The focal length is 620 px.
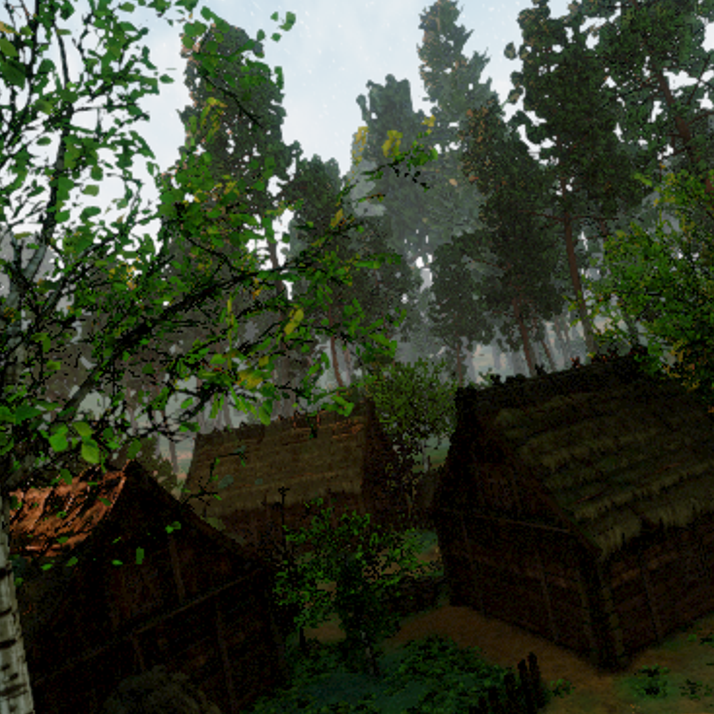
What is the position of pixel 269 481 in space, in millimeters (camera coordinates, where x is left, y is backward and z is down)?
(5197, -38632, 7591)

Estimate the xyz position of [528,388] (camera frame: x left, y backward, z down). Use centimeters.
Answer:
(-590, -2091, 106)

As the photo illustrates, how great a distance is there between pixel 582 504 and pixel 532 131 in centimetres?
5142

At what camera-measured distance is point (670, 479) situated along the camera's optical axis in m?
18.3

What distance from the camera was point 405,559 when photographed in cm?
1972

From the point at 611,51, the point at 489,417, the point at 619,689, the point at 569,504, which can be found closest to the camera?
the point at 619,689

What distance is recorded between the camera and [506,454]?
62.0 ft

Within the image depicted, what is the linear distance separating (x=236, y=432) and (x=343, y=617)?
2395 cm

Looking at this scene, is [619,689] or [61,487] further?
[61,487]

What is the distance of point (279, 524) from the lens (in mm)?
37969

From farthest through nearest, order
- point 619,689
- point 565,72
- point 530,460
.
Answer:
point 565,72 > point 530,460 > point 619,689

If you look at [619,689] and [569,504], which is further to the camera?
[569,504]

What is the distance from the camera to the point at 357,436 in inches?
1517

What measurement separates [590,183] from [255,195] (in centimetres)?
3634

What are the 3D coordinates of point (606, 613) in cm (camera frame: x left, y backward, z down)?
(-674, -1642, 690)

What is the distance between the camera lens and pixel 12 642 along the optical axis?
958 cm

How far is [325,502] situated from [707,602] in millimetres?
22609

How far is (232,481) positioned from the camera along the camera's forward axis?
3962 centimetres

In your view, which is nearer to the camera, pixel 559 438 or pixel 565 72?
pixel 559 438

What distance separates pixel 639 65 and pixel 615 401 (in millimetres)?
50341

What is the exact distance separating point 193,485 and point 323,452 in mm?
8877

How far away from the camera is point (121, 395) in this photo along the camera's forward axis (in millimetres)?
10084

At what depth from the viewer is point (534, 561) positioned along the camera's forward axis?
61.9ft
